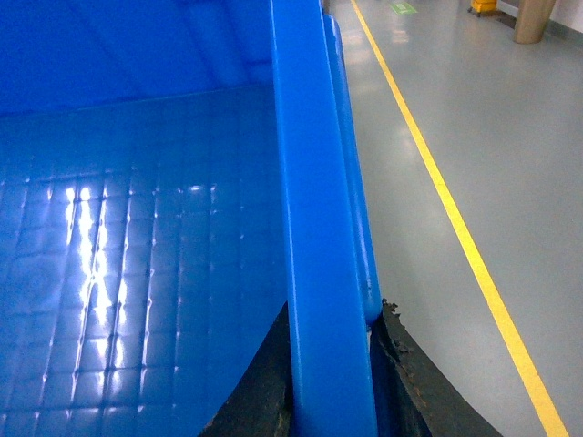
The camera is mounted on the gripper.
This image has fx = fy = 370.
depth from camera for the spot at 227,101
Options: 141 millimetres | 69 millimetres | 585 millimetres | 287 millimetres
287 millimetres

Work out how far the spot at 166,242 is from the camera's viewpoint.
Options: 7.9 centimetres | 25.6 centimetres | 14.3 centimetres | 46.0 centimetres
25.6 centimetres

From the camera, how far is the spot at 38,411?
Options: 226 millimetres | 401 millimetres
226 millimetres

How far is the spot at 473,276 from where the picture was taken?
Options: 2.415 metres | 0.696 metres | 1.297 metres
1.297 metres

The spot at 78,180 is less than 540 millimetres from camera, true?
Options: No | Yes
Yes

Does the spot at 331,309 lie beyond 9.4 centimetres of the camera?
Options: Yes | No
No

